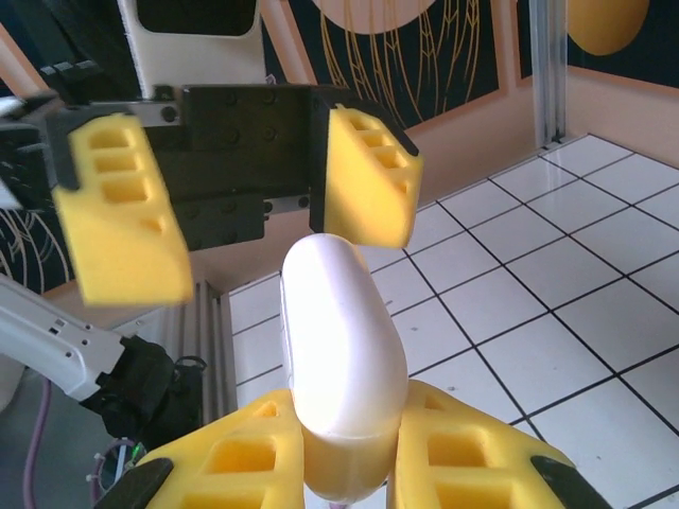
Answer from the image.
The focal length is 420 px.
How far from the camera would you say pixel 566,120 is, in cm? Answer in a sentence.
Measured from the camera, pixel 566,120 is 78.6 centimetres away.
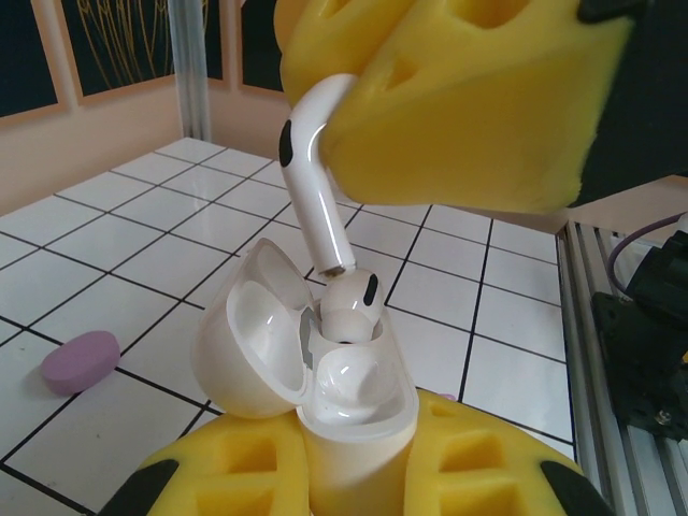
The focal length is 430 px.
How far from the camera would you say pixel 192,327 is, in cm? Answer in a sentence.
Measured from the camera, pixel 192,327 is 42.5 centimetres away.
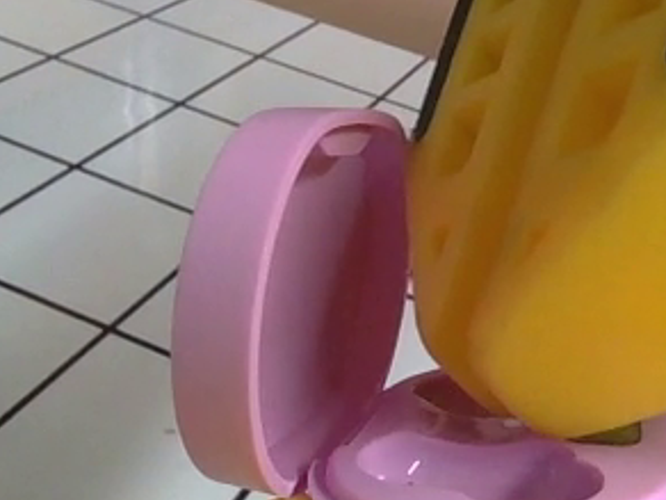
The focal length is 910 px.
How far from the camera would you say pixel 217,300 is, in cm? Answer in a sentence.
Measured from the camera, pixel 217,300 is 8.4 centimetres away.
